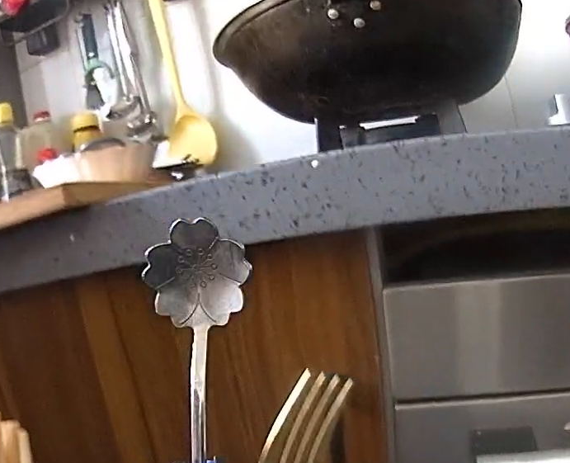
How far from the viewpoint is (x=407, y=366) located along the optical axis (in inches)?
12.28

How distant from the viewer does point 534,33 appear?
0.774 m

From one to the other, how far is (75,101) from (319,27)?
2.276 ft

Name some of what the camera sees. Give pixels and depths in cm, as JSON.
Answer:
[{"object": "gold fork", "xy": [305, 436], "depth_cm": 16.4}, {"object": "dark stone counter", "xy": [532, 172], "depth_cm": 25.5}]

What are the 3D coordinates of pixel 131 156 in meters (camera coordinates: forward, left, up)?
(0.555, 0.169, 0.090)

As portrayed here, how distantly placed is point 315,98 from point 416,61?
11.3cm

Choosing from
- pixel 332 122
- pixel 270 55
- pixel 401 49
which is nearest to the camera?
pixel 401 49

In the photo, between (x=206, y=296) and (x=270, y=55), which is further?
(x=270, y=55)

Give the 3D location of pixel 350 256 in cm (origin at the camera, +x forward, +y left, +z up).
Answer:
(31.5, -4.0, -1.4)

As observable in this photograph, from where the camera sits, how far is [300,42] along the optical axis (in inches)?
18.32

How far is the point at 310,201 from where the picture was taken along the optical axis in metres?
0.286

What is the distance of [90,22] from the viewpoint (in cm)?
89.0

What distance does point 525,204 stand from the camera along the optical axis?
10.16 inches

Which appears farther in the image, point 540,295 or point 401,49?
point 401,49

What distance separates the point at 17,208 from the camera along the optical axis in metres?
0.297

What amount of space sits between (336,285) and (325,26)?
256 mm

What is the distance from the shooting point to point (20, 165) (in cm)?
79.8

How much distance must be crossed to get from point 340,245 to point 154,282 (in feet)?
0.659
